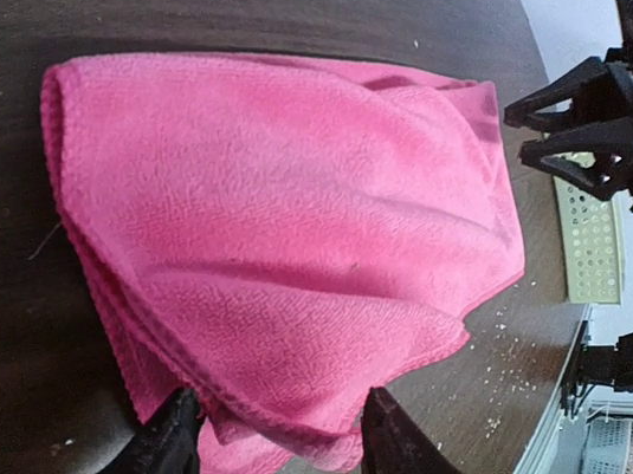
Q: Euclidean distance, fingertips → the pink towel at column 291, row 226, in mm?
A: Around 57 mm
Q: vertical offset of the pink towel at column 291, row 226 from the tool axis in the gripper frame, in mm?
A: Up: 27 mm
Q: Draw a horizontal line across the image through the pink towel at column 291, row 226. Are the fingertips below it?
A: Yes
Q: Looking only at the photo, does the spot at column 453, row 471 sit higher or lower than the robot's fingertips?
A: Lower
